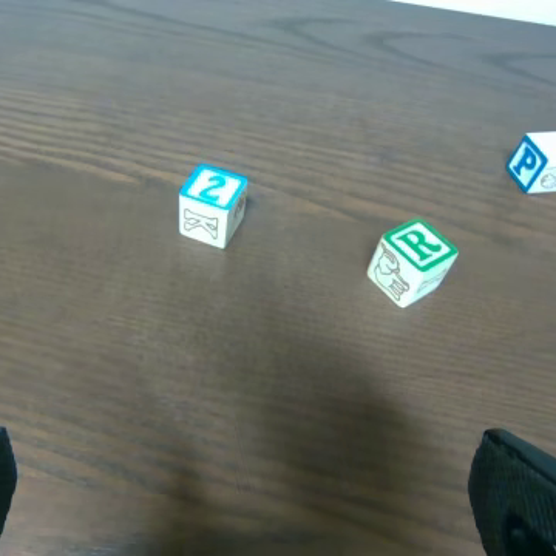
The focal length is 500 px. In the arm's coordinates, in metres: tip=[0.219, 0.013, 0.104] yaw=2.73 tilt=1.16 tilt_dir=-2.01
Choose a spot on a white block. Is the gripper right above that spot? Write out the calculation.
White block: at (212, 192)
Spot straight below the gripper: below the picture
Offset right in the picture ~ -0.008 m
Offset up in the picture ~ 0.170 m
Picture right, in the arm's axes = (cos(yaw), sin(yaw)) = (cos(2.73), sin(2.73)) = (-0.916, 0.400)
Picture up, in the arm's axes = (-sin(yaw), cos(yaw)) = (-0.400, -0.916)
Move = offset right * picture right + offset up * picture up = -0.008 * (-0.916, 0.400) + 0.170 * (-0.400, -0.916) = (-0.061, -0.159) m
Goal = tip + move = (0.219, 0.013) + (-0.061, -0.159) = (0.158, -0.146) m
Distance to move = sqrt((-0.061)**2 + (-0.159)**2) = 0.170 m
Lined up (within 0.02 m)? 0.170 >= 0.02, so no
